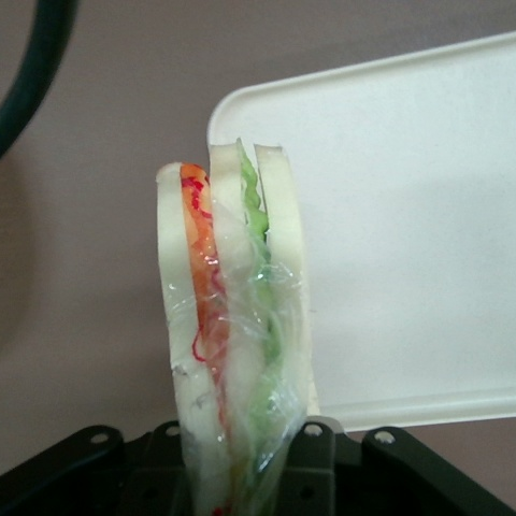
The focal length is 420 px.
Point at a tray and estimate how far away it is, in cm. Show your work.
Position in the image: (457, 238)
Edge pixels: (415, 53), (448, 421)
Apparent span = sqrt((448 - 415)**2 + (421 - 53)**2) = 369 px
Actual span ~ 27.5 cm
Depth = focal length * actual span / apparent span = 420 * 27.5 / 369 = 31.3 cm
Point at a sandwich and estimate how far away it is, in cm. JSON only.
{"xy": [230, 323], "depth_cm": 13.6}
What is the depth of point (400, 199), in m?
0.300
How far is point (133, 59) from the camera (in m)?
0.303
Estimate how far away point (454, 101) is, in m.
0.284
